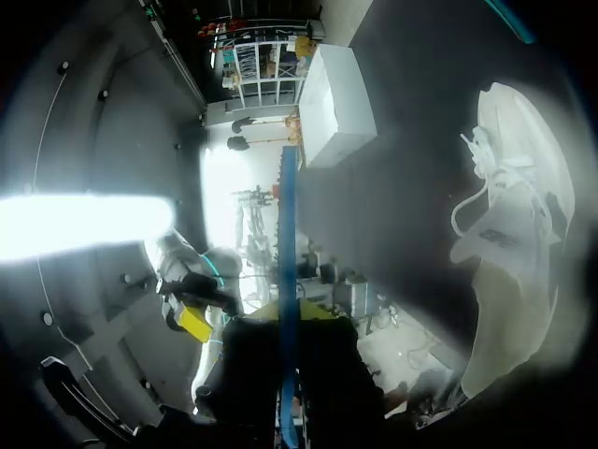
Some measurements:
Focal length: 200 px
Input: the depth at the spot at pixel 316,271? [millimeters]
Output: 3508
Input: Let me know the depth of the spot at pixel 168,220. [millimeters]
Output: 3670
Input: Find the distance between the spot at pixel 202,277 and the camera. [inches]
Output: 10.9
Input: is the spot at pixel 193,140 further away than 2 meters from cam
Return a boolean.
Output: true
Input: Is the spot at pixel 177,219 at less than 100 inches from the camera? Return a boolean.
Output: false
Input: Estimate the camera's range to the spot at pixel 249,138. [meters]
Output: 4.515
